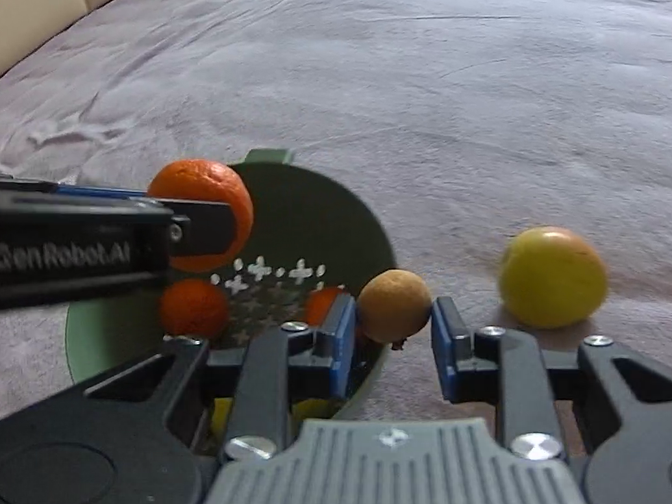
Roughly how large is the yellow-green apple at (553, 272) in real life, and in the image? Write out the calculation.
Physical size ≈ 6.2 cm
Edge pixels: (553, 227), (553, 330)
Apparent size = 330 − 227 = 103 px
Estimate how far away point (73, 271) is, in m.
0.088
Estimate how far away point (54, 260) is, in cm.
8.3
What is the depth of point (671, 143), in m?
0.401
